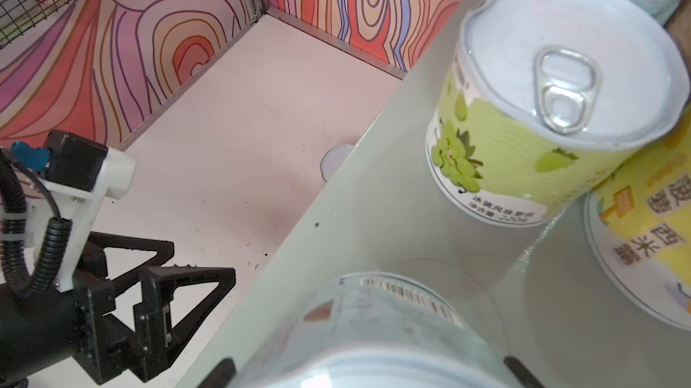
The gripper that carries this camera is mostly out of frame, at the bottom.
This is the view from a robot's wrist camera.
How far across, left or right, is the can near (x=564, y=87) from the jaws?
right: 6.8 cm
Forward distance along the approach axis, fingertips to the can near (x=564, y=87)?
~5.1 cm
